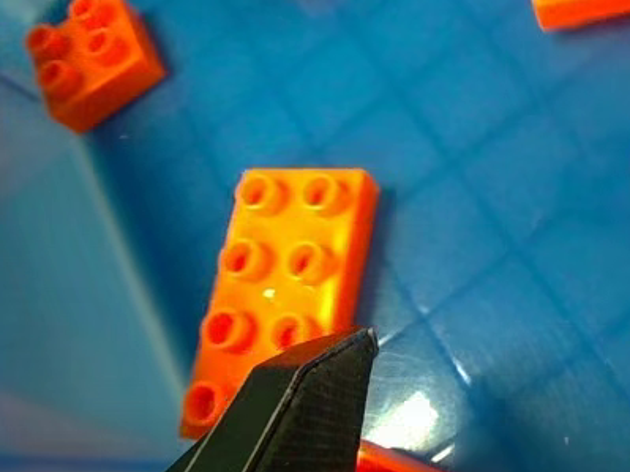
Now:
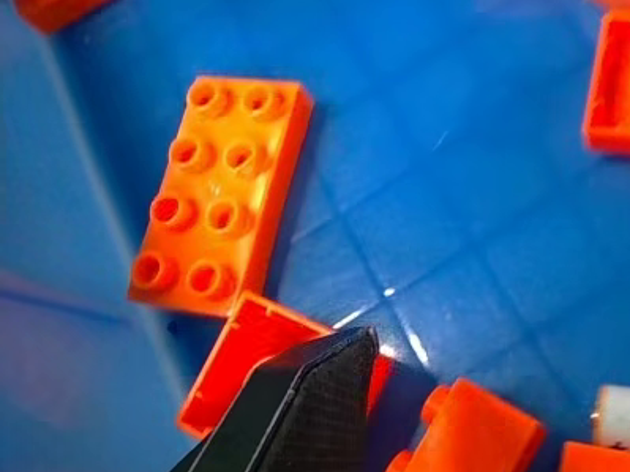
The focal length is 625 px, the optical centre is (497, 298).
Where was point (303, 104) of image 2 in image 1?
[369, 192]
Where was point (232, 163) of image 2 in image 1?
[294, 268]
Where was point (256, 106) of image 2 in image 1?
[316, 199]
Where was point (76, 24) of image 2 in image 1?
[110, 120]
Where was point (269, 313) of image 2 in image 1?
hidden
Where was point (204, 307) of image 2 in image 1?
hidden
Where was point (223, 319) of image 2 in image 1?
hidden
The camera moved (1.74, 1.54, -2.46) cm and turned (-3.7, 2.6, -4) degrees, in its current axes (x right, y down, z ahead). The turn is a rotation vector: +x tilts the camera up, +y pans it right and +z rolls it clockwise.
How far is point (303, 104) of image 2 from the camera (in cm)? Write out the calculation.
Match in image 1: (369, 192)
Lens distortion: small
With the camera's turn undone = (369, 192) rotated by (3.7, -2.6, 4) degrees = (347, 139)
Disparity in x = 347 - 303 = 44 px
Pixels from centre = 347 - 497 = -150 px
Depth = (focal length × move right - pixels from centre × move ahead) / disparity = (625 × 1.74 - (-150) × (-2.46)) / 44 = (1087.5 - 369) / 44 = 718.5 / 44 = 16.3 cm
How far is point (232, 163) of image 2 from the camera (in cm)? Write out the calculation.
Match in image 1: (294, 268)
Lens distortion: small
With the camera's turn undone = (294, 268) rotated by (3.7, -2.6, 4) degrees = (265, 211)
Disparity in y = 211 - 163 = 48 px
Pixels from centre = 211 - 298 = -87 px
Depth = (focal length × move down - pixels from centre × move ahead) / disparity = (625 × 1.54 - (-87) × (-2.46)) / 48 = (962.5 - 214.02) / 48 = 748.48 / 48 = 15.6 cm
